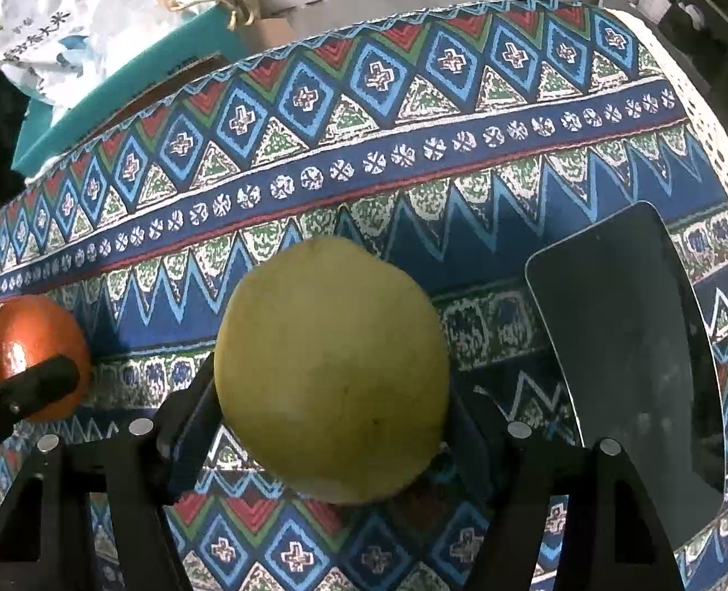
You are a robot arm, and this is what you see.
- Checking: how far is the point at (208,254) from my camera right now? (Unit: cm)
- The depth is 14.8 centimetres.
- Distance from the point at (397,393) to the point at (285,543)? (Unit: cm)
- They're about 9.7 centimetres apart.
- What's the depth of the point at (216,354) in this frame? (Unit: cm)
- Close to 9.1 centimetres.
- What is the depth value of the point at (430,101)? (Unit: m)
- 0.137 metres, roughly.
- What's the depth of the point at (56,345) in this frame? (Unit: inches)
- That's 4.3 inches.
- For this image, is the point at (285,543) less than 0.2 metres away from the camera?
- yes
